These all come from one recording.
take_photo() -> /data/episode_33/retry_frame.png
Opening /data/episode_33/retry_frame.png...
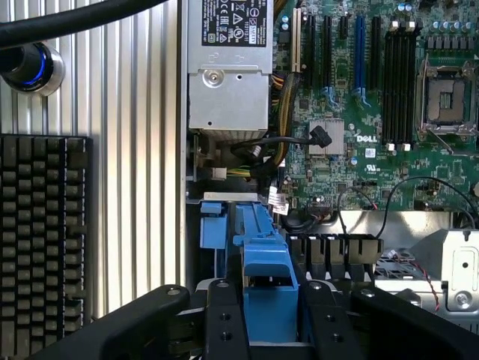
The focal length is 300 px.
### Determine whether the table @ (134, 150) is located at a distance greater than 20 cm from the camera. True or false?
True

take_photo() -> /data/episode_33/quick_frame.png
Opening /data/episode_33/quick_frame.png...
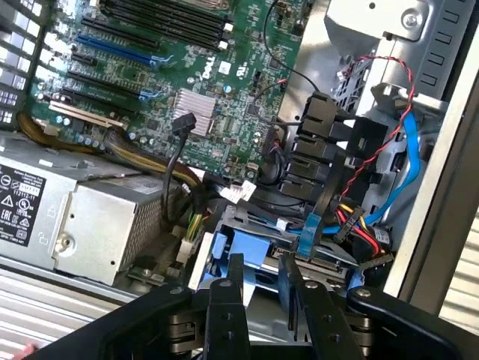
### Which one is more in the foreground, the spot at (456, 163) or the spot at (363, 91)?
spot at (456, 163)

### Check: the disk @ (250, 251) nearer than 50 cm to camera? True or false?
True

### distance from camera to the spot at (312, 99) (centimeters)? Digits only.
27.2

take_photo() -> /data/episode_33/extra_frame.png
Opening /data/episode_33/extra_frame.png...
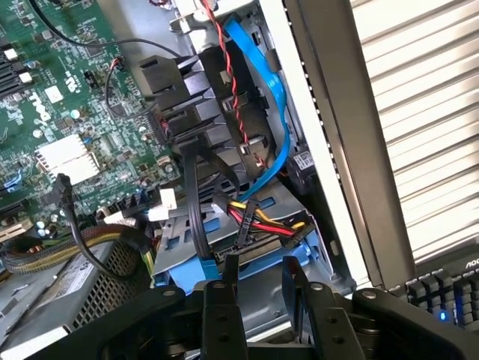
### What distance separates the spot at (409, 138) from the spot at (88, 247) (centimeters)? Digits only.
38.1

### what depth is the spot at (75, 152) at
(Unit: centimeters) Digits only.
28.8

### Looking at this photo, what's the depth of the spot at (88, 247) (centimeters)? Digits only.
24.5

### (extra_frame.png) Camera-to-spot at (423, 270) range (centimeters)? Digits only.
40.1

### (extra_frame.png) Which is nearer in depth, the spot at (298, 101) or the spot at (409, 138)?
spot at (298, 101)

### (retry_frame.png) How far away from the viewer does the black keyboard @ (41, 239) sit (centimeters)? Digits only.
37.3

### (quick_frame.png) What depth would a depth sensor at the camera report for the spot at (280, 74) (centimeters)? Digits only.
34.5

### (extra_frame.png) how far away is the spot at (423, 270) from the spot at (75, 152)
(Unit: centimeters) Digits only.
45.5

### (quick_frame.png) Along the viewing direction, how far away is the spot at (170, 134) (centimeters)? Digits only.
34.9

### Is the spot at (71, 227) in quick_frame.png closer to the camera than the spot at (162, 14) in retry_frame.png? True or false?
True

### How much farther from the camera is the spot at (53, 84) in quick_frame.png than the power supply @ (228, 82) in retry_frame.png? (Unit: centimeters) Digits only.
11.3

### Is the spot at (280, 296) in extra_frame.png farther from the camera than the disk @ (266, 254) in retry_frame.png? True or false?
True

